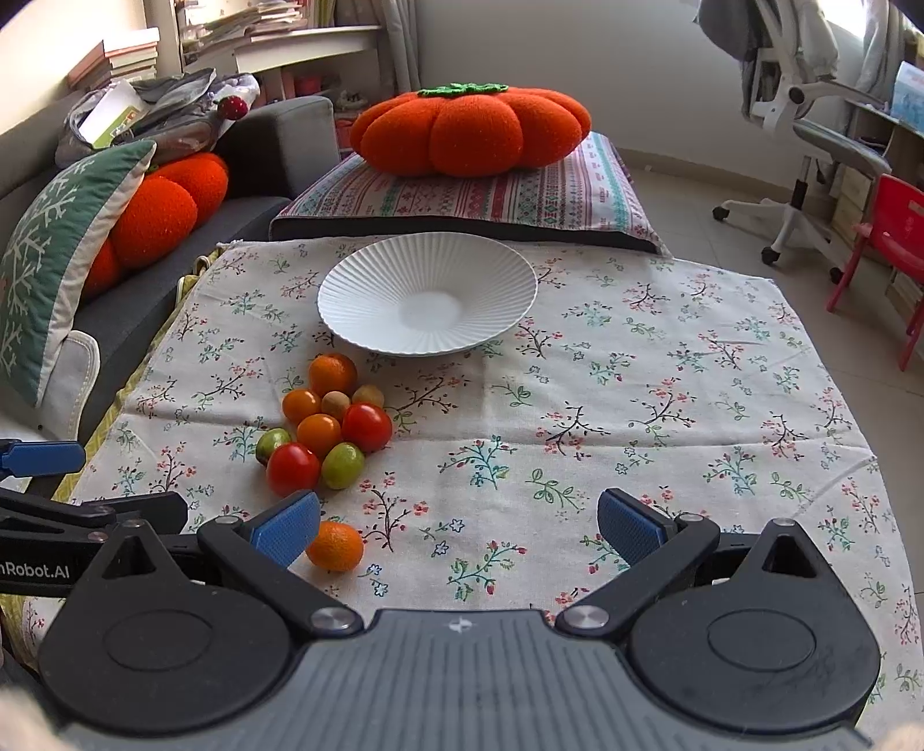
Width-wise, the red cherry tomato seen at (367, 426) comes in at 4.0 centimeters.
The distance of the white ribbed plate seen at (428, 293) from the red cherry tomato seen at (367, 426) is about 19.7 centimeters.
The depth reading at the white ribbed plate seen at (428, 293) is 45.3 centimeters.
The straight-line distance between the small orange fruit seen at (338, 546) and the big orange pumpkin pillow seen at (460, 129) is 48.9 centimeters.
